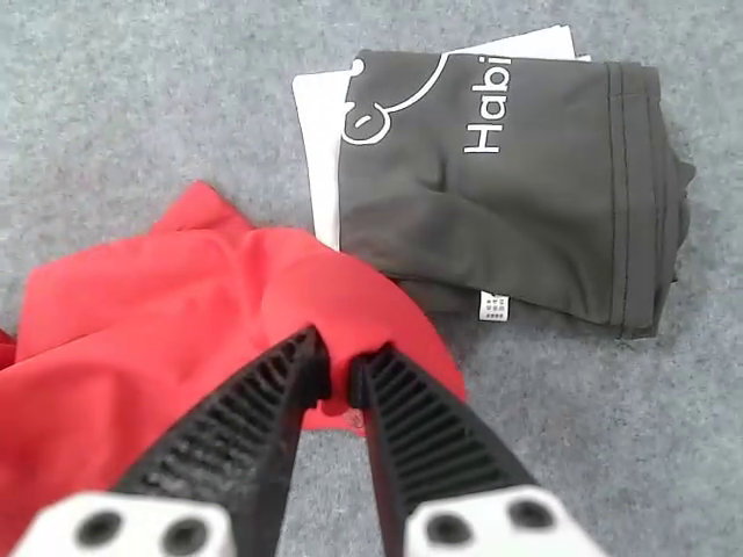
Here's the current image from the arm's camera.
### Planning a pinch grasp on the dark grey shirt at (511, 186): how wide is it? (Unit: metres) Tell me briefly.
Roughly 0.180 m.

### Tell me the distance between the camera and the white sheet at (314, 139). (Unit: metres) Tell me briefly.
Roughly 0.308 m.

